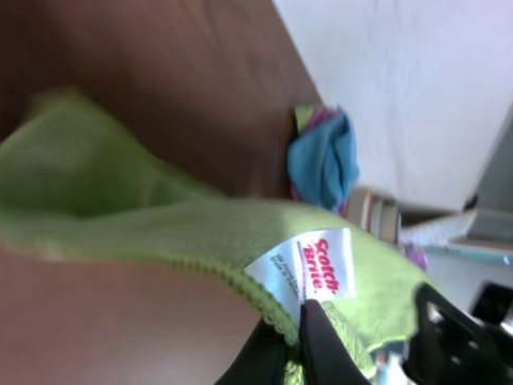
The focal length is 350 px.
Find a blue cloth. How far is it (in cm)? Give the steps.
Position in the image: (323, 154)
Edge pixels: (307, 131), (349, 195)
Size in pixels = sqrt((349 - 307)**2 + (195 - 131)**2) = 77 px
Actual size ~ 13.1 cm
Distance from the camera = focal length * actual size / size in pixels = 350 * 13.1 / 77 = 59.5 cm
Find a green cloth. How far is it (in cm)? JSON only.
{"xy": [71, 196], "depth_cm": 22.5}
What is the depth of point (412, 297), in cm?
28.8
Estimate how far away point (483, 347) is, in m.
0.29
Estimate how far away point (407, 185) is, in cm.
124.7
